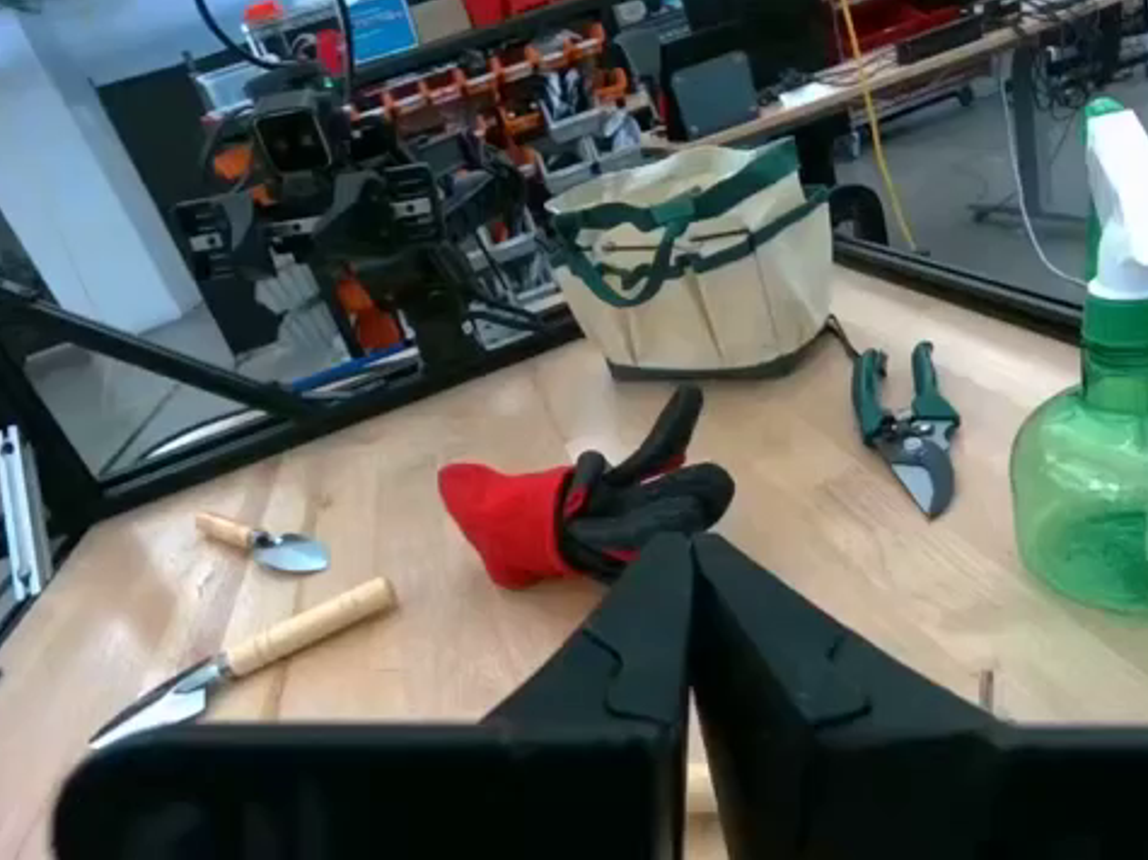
Check which of the bag @ (694, 233) and the light wooden tool handle @ (368, 597) is farther from the camera.

bag

Tell me the distance from the viewpoint to the green spray bottle @ (1146, 457). (in centimetres) Number only.

26.6

Please check if the bag @ (694, 233)'s width goes beyond 30 centimeters. (Y/N)

N

